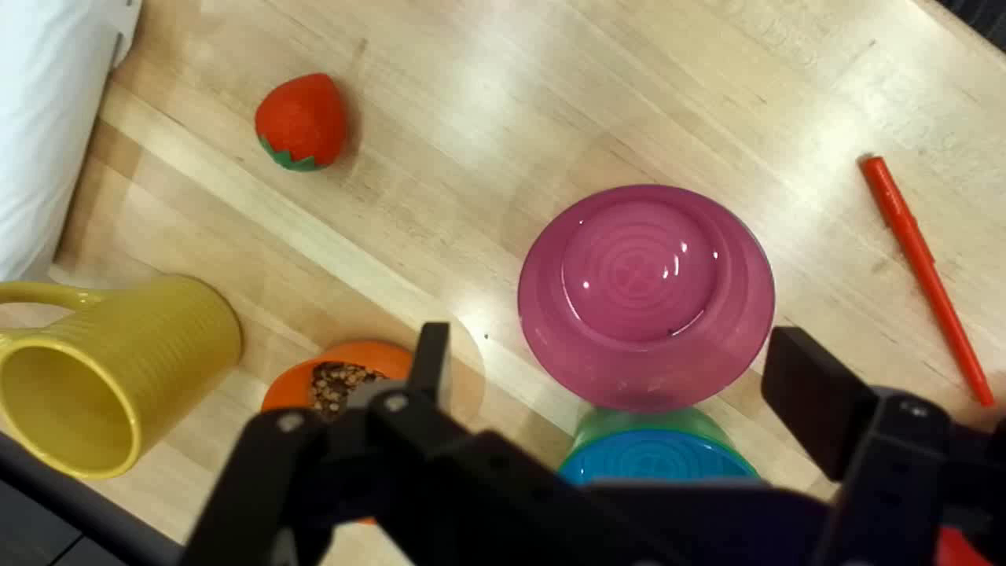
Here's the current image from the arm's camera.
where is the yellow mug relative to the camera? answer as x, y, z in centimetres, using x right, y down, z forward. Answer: -19.6, 4.4, 28.7
